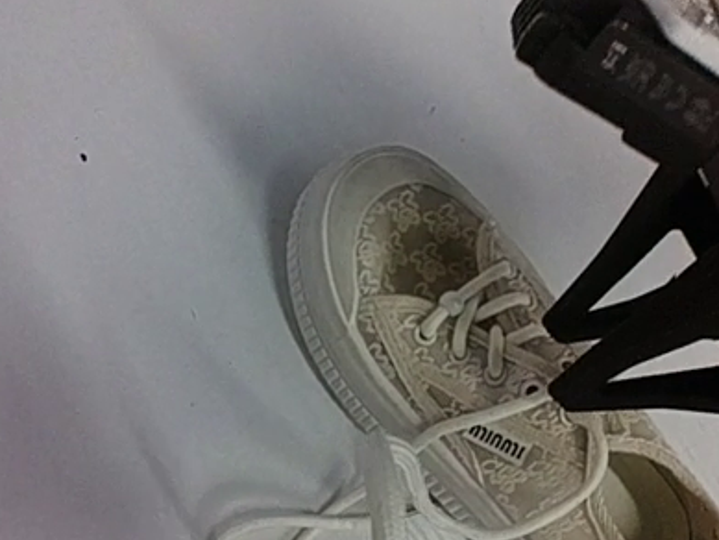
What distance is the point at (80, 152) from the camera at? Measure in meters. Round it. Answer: ~0.30 meters
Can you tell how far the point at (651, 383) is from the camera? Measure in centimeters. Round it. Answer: ~18 centimeters
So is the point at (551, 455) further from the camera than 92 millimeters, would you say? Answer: yes
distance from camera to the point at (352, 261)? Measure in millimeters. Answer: ~248 millimeters
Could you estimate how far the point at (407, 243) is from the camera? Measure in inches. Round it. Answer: ~10 inches
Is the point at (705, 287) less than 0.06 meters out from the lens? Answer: no
